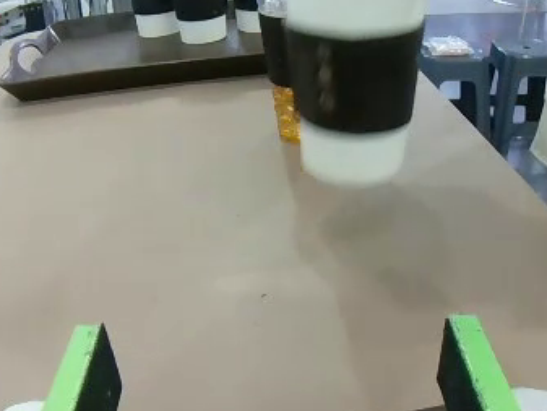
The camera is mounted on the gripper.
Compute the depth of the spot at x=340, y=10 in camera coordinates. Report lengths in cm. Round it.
Approx. 27 cm.
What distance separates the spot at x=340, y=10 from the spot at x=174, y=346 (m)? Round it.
Approx. 0.19 m.
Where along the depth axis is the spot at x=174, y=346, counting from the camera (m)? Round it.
Approx. 0.30 m.
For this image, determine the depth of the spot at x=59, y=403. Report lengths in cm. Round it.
Approx. 10 cm.
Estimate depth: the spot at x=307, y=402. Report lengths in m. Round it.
Approx. 0.27 m.
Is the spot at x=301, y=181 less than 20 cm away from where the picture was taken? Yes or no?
No.
